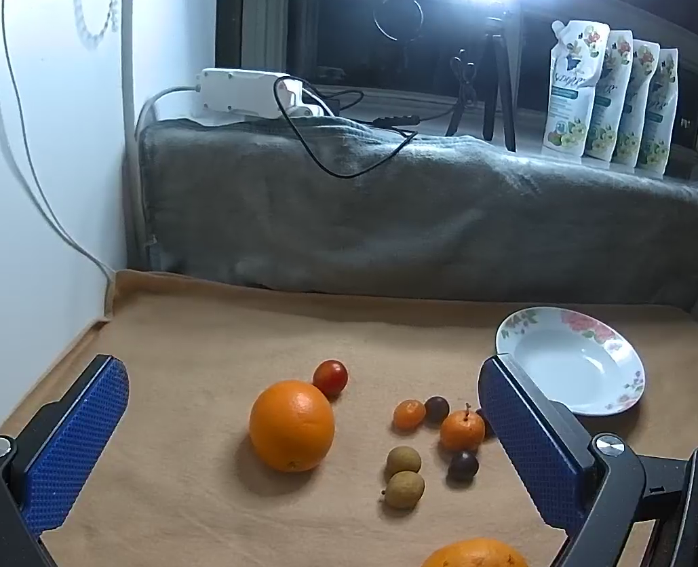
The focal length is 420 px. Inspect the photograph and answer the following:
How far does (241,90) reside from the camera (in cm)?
42.0

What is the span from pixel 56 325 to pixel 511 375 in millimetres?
396

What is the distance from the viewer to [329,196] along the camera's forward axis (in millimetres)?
429

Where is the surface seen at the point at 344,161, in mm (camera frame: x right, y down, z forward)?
(-4, -125, 415)

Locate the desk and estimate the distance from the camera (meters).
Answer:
(205,329), 0.427 meters

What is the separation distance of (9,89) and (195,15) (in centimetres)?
40.4

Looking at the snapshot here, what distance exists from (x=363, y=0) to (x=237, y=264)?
3.051ft

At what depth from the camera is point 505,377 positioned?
9.9cm

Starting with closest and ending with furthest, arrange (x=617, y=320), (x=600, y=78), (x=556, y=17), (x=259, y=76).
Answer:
(x=259, y=76), (x=617, y=320), (x=600, y=78), (x=556, y=17)

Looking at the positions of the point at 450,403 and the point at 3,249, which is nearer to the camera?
the point at 3,249

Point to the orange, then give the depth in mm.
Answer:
[291,435], 273 mm

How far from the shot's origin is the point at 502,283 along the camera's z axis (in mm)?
474

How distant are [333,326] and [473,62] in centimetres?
38.0

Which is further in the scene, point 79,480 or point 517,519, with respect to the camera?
point 517,519

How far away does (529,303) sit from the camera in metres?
0.495

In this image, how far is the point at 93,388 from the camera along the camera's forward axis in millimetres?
85

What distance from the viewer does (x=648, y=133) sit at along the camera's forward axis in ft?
1.838

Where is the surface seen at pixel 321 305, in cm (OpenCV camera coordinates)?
(-3.1, 2.6, 48.1)

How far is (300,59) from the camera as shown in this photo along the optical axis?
3.520ft
